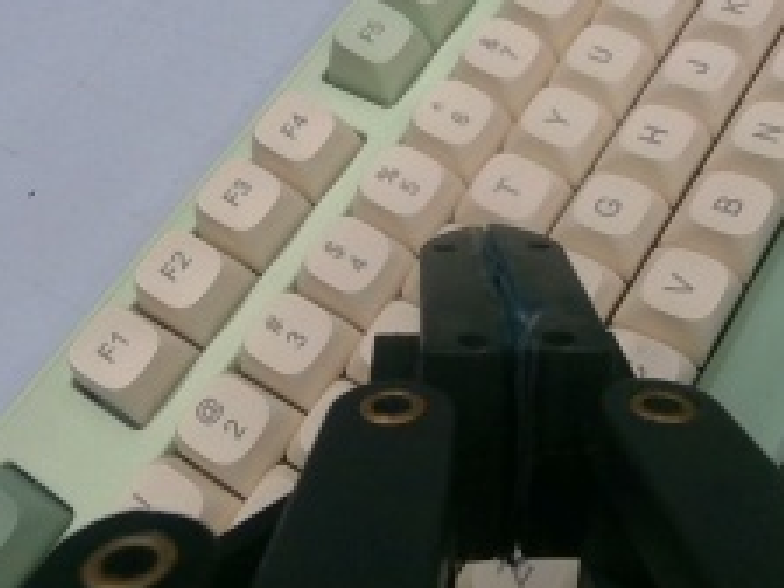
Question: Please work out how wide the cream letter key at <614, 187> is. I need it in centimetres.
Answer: About 1.6 cm.

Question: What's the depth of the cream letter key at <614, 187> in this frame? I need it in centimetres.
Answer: It's 14.4 cm away.

